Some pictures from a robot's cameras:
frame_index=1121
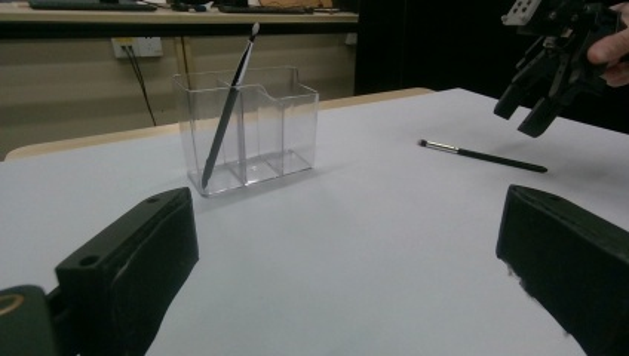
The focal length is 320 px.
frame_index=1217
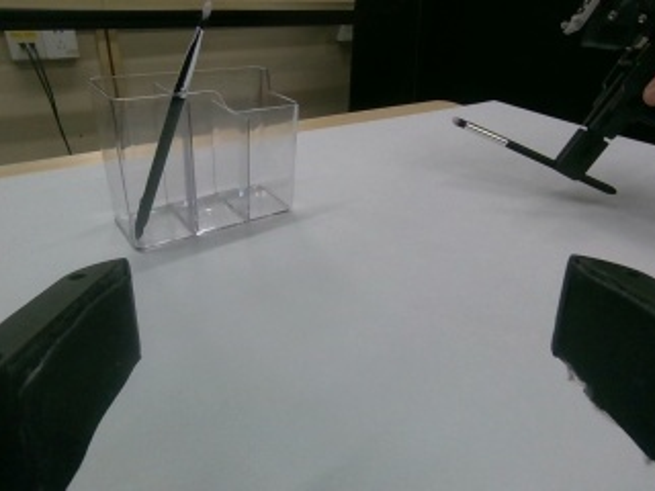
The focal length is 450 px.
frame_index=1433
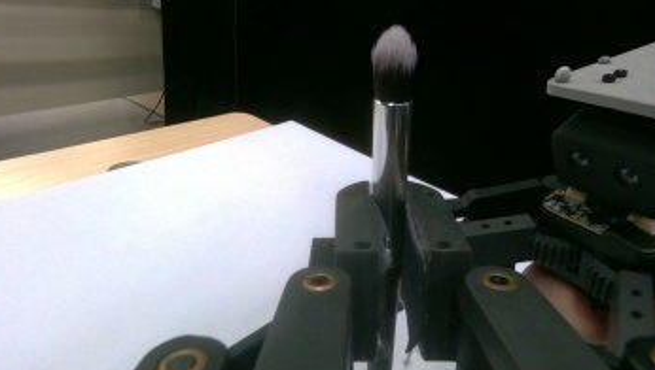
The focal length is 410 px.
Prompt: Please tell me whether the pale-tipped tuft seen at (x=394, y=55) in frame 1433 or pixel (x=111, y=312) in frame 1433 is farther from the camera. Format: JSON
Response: {"estimate": "pixel (x=111, y=312) in frame 1433"}

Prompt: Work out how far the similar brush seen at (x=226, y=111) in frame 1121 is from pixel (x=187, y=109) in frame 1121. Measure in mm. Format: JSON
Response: {"estimate_mm": 31}

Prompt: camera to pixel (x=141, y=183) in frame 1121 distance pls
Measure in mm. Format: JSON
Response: {"estimate_mm": 318}

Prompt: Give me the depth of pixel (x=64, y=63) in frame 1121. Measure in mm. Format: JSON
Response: {"estimate_mm": 1164}

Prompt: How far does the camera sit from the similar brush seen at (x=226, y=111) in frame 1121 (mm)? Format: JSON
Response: {"estimate_mm": 273}

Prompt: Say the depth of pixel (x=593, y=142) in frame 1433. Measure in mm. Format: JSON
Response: {"estimate_mm": 157}

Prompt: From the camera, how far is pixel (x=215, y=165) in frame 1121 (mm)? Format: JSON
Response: {"estimate_mm": 291}

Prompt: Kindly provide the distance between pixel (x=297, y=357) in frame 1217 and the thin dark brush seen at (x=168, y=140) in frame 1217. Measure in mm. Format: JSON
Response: {"estimate_mm": 151}

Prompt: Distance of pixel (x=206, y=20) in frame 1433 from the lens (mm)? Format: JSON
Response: {"estimate_mm": 1321}

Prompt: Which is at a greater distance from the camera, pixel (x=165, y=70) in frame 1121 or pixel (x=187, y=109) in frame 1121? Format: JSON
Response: {"estimate": "pixel (x=165, y=70) in frame 1121"}

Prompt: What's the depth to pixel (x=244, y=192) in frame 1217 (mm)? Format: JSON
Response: {"estimate_mm": 320}

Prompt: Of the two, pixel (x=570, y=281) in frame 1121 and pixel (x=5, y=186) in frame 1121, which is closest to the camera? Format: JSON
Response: {"estimate": "pixel (x=570, y=281) in frame 1121"}

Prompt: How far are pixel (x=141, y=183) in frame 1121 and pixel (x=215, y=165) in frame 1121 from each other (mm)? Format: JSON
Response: {"estimate_mm": 89}

